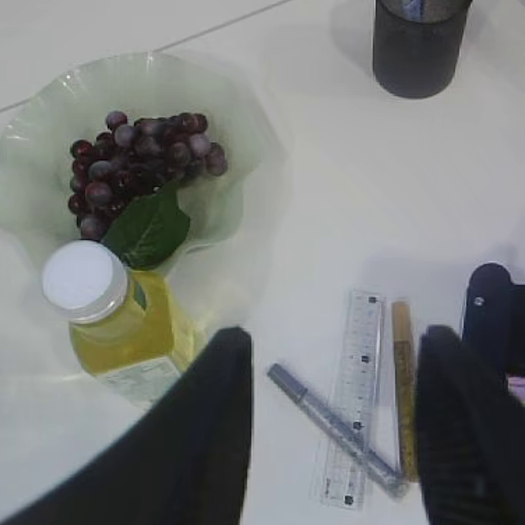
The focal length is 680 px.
> Operator check: the ruler left or right of TCP? Reply in plain English.
Pretty sure it's right.
> what correction lines the end effector up with the silver glue pen seen at (334, 430)? horizontal and vertical
Reply in plain English.
Needs 0.5 cm right and 26.8 cm down to point at the silver glue pen seen at (334, 430).
> What's the vertical misalignment between the gripper heading and the gold glue pen seen at (404, 390), seen in the wrist cam? Reply in plain English.
Go 24.9 cm down.
> How far is the grape from where the fingertips are? Reply in plain English.
Looks like 44.3 cm.
> fingertips—the bottle distance? Reply in plain English.
roughly 28.5 cm
> As the gripper's camera sees it, which way, up or down, to aim at the ruler? Reply in plain English.
Down.
